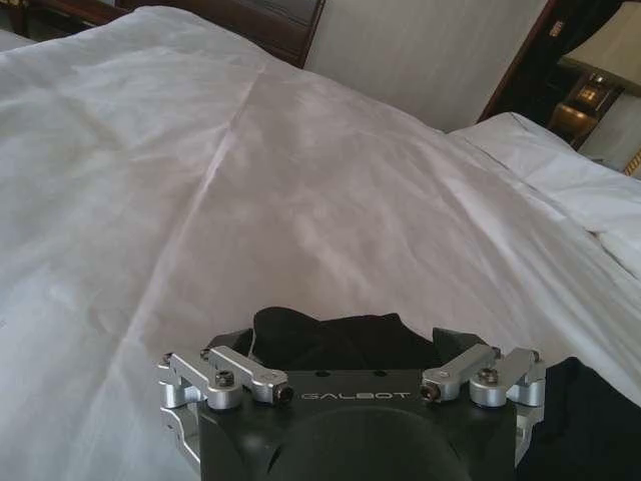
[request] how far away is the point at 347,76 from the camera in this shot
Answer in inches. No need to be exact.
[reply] 120 inches
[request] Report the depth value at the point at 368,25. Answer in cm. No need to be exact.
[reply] 288 centimetres
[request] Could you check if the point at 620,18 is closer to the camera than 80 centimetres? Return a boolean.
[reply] false
